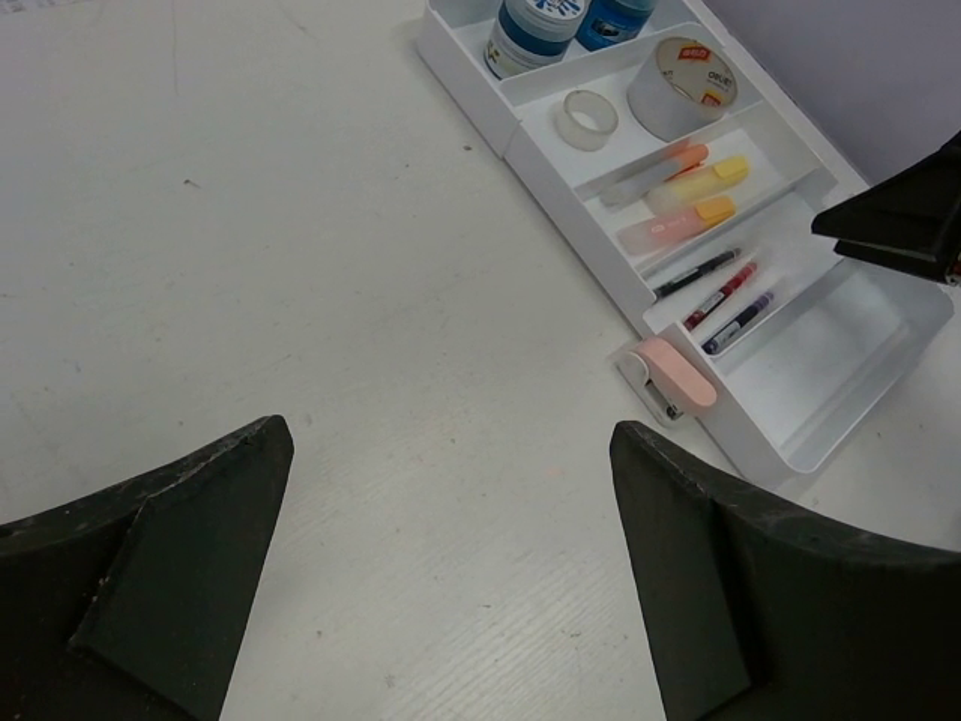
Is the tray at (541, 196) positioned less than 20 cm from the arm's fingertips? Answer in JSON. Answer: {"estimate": false}
